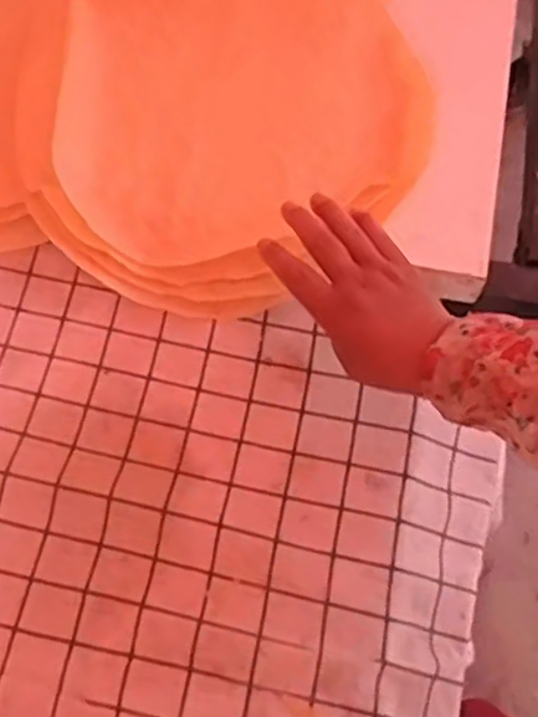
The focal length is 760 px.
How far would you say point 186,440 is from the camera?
0.588 m

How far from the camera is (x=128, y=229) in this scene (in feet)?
2.080

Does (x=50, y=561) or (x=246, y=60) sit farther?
(x=246, y=60)

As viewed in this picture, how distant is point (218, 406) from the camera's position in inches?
23.55

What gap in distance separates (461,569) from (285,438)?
0.161 meters

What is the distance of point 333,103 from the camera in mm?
686

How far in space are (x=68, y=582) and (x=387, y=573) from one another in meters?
0.226

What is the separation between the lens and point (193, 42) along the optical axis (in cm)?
69.7

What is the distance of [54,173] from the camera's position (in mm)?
633

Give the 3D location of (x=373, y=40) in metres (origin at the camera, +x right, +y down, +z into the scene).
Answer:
(0.097, -0.298, 0.704)

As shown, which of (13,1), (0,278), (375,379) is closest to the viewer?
(375,379)

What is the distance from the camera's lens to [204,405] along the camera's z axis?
1.963 ft

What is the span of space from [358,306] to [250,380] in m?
0.126

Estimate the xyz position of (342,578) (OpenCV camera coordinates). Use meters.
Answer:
(0.051, 0.155, 0.546)

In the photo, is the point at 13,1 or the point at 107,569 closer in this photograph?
the point at 107,569

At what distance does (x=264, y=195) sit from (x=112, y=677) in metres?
0.388

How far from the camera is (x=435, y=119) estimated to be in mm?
681

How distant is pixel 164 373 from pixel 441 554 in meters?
0.251

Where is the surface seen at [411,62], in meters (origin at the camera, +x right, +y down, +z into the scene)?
(0.130, -0.272, 0.695)

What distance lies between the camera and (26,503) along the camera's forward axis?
1.851 ft

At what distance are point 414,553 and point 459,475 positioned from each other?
74 millimetres

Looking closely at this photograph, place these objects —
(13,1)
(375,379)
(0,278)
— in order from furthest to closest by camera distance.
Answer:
(13,1) → (0,278) → (375,379)

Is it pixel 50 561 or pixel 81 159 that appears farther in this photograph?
pixel 81 159
